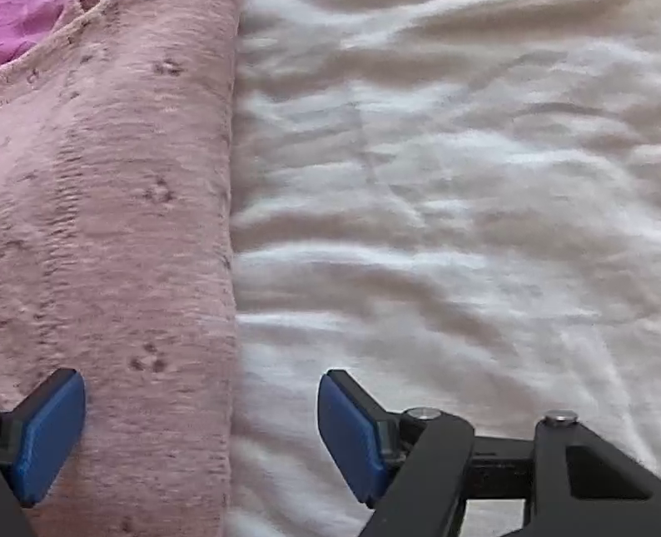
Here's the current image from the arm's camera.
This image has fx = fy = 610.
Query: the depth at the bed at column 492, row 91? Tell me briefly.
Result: The bed at column 492, row 91 has a depth from the camera of 8.4 inches.
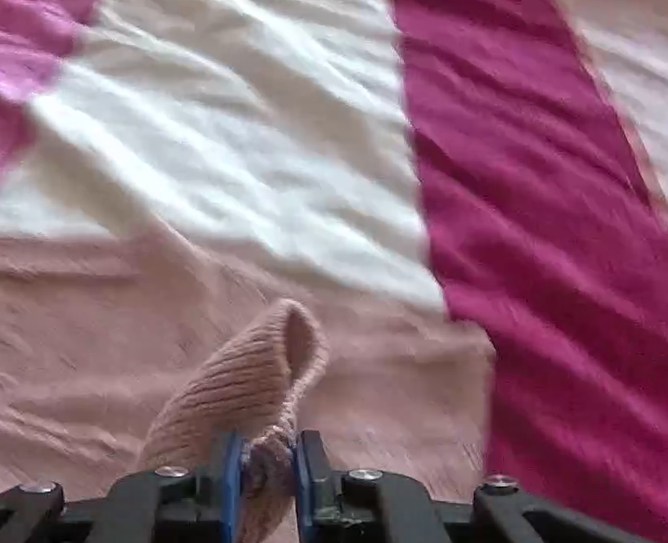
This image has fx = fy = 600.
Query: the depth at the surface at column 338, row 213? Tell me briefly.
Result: The surface at column 338, row 213 has a depth from the camera of 14.7 inches.
